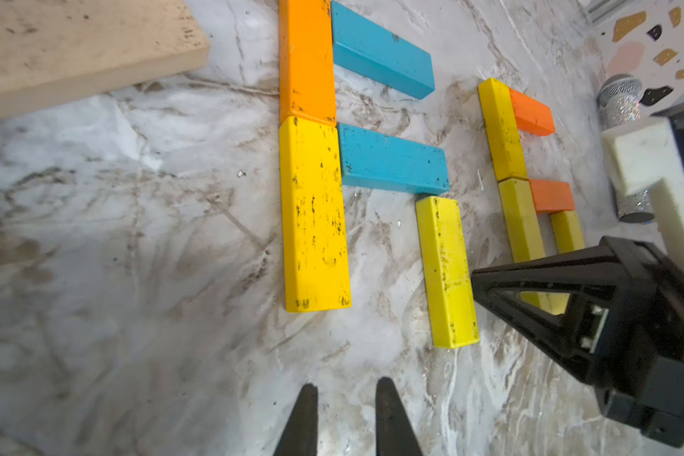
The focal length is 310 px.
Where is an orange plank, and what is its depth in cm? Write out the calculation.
Location: (305, 46)
Opposite edges: (279, 47), (333, 47)
Apparent size = 333 - 279 = 54 px
Actual size ≈ 3.1 cm
Distance = focal length × actual size / apparent size = 310 × 3.1 / 54 = 17.8 cm
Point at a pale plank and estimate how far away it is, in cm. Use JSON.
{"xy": [46, 41], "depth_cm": 10.5}
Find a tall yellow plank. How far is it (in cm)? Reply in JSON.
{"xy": [313, 217], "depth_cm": 14.7}
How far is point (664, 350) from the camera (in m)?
0.140
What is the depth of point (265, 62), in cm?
16.8
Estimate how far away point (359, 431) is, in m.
0.154
